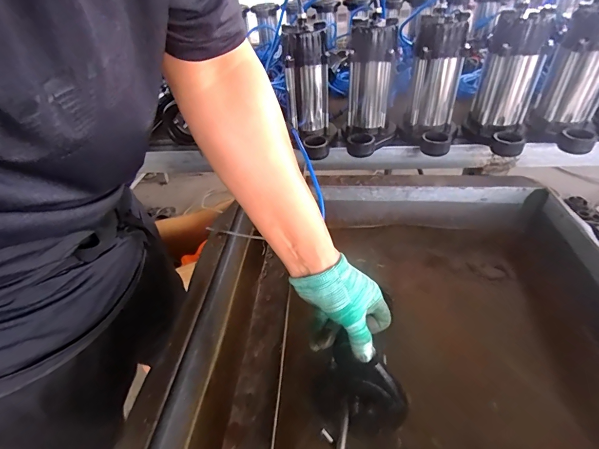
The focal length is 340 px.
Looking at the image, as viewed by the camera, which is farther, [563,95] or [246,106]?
[563,95]

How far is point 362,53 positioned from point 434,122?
0.218m

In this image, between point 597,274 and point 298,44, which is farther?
point 298,44

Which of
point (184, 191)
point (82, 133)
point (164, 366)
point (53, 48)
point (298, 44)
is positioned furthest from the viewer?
point (184, 191)

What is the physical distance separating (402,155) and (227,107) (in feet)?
1.696

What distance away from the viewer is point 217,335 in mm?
507

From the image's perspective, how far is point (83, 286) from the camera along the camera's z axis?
38.9cm

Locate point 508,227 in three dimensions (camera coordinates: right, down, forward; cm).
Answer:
(37.7, 0.6, 63.0)

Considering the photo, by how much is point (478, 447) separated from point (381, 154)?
0.554m

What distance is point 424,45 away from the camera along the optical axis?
2.125ft

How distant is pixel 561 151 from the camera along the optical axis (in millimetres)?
707

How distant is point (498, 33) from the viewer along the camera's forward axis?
641 millimetres

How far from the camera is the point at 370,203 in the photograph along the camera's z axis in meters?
0.683

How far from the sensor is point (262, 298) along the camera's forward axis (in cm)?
45.5

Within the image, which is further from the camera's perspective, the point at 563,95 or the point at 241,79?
the point at 563,95

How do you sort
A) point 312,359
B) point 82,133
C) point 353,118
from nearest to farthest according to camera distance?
point 82,133 < point 312,359 < point 353,118

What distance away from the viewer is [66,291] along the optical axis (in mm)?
374

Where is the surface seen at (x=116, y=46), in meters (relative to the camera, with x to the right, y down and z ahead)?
(-0.121, -0.118, 0.225)

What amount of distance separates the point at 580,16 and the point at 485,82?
0.171 meters

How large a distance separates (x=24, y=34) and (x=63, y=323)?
0.321 metres

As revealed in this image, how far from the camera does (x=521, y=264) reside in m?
0.601

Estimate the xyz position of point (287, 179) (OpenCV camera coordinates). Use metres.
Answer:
(-0.013, -0.049, 0.372)

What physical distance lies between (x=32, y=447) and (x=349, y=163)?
70.7cm
